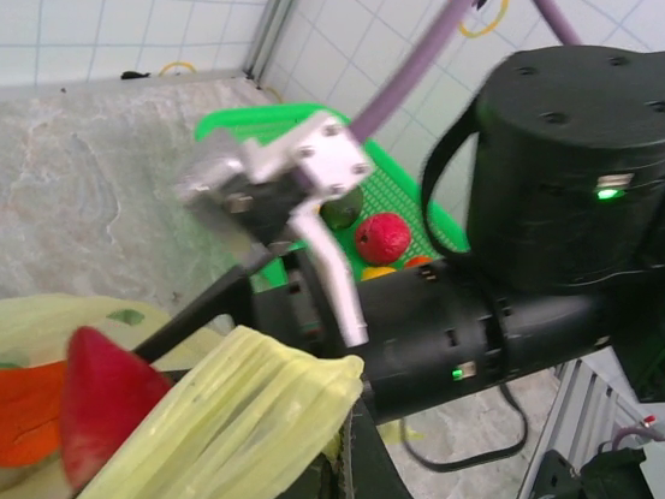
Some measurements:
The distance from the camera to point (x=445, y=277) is 18 centimeters.
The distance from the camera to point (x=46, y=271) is 42 centimeters.
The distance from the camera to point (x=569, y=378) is 69 centimeters.
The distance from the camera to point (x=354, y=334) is 16 centimeters.
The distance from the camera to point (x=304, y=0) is 79 centimeters.
